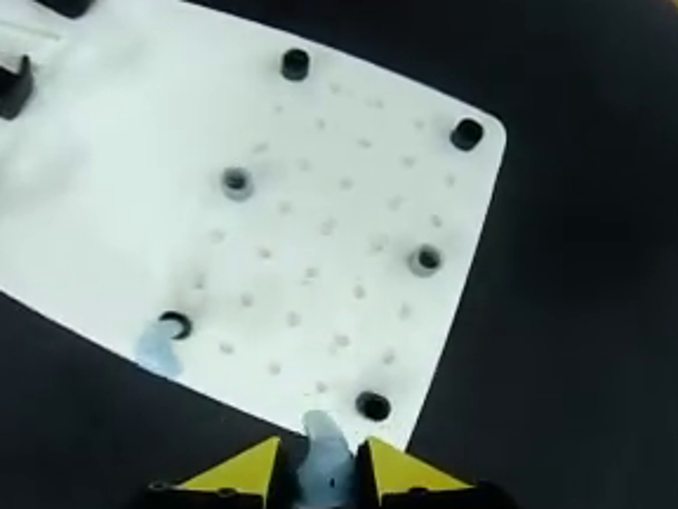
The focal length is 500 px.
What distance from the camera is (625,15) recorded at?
26.0cm

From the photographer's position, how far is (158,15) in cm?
21.3

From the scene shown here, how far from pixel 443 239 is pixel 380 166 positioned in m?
0.041

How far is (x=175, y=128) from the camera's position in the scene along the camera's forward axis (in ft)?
0.663

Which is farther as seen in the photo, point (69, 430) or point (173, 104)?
point (173, 104)

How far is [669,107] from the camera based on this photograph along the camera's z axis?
0.249 meters

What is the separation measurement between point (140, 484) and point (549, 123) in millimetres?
253

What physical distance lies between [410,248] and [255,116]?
0.285ft

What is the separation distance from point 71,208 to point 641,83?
0.312 metres

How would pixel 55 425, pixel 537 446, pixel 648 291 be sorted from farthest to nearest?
pixel 648 291, pixel 537 446, pixel 55 425

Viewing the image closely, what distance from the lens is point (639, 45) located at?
25.5 centimetres

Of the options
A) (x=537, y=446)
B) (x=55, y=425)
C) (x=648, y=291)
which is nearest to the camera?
(x=55, y=425)

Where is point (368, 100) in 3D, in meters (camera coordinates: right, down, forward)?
(0.013, -0.069, 0.216)

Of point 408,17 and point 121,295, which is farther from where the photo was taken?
point 408,17

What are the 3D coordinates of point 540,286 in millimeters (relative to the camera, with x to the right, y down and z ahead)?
(91, 14, 214)

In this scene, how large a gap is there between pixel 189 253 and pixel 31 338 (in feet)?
0.265

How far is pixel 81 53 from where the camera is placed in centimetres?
20.4

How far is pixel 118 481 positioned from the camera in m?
0.176

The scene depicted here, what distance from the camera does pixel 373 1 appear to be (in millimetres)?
234

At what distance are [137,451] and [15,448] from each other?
2.36 inches

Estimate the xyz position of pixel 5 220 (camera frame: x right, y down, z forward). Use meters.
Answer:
(-0.147, -0.016, 0.185)

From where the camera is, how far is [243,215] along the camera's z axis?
0.199 metres
